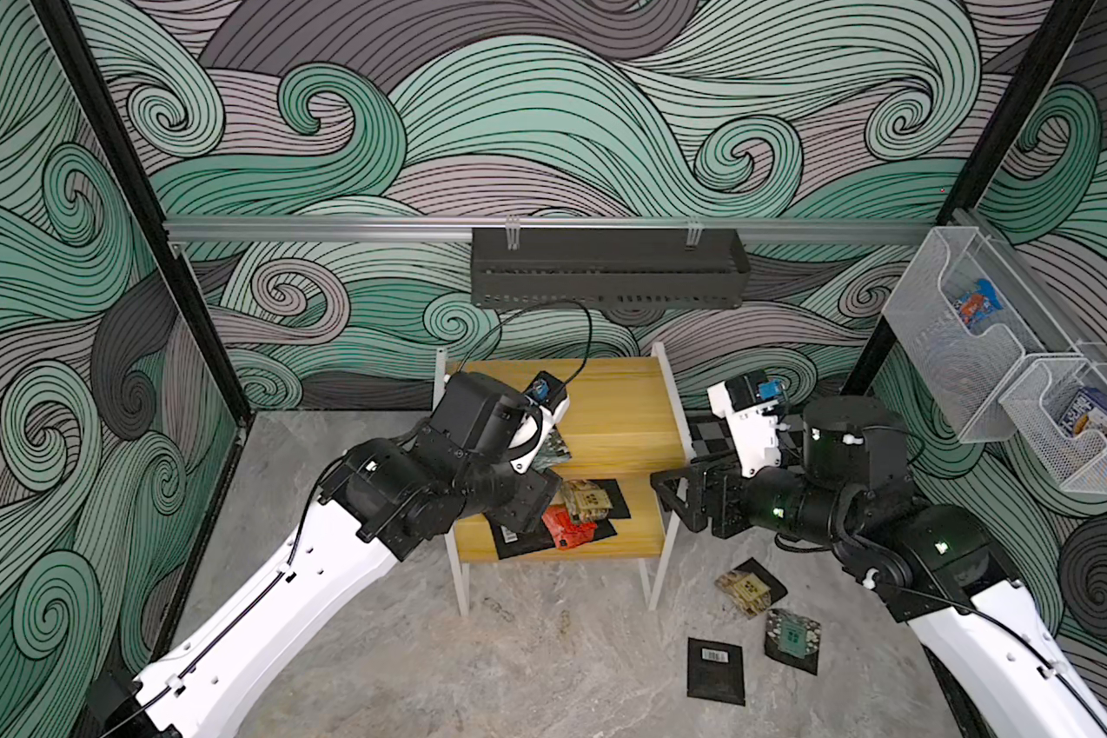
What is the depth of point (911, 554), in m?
0.436
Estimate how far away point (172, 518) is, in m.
1.038
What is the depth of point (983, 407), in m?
0.778
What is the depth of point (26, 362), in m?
0.728
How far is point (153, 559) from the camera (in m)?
0.984
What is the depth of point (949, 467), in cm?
98.9
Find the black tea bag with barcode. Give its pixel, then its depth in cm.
(715, 669), 90.5 cm
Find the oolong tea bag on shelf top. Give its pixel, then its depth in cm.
(745, 592), 97.6 cm
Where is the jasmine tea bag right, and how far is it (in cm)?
(793, 640), 92.9 cm
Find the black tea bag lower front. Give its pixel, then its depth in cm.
(542, 538), 85.2 cm
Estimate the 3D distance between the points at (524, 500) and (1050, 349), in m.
0.678
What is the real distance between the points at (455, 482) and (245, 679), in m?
0.200
